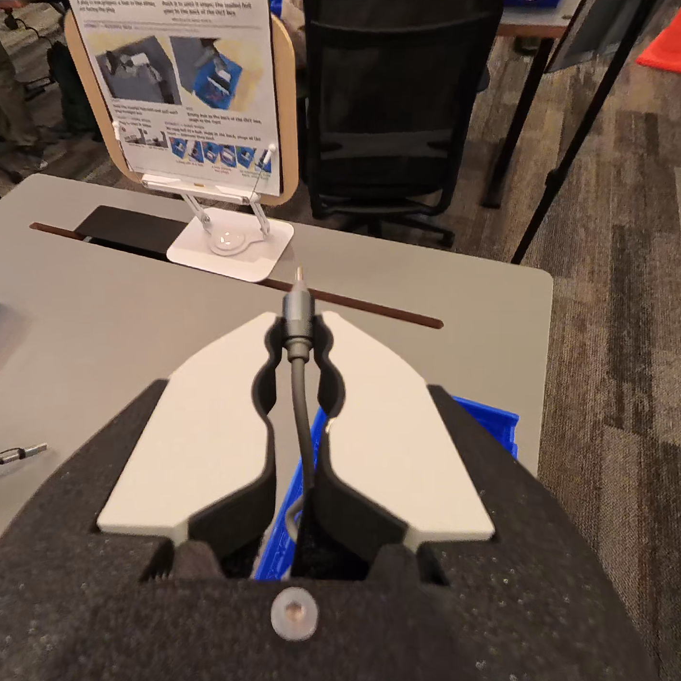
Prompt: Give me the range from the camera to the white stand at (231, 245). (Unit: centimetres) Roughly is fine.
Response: I'd say 74cm.

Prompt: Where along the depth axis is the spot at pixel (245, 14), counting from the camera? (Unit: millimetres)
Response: That's 437mm.

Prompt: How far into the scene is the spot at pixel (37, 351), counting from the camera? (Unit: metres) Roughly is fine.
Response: The camera is 0.62m from the spot at pixel (37, 351).

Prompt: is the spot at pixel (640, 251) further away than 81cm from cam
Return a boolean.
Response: True

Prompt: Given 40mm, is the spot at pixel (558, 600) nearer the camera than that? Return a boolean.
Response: False

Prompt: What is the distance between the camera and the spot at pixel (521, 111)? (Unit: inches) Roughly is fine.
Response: Estimated at 71in.

